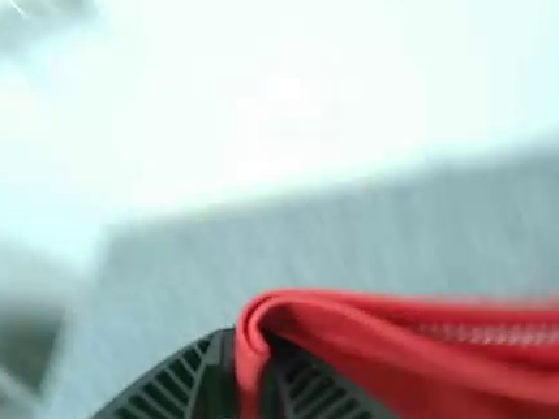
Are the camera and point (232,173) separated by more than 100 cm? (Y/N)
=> N
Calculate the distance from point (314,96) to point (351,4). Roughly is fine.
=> 9 cm
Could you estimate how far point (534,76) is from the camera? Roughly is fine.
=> 47 cm
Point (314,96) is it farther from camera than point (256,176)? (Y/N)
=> N
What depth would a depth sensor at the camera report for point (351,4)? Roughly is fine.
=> 45 cm
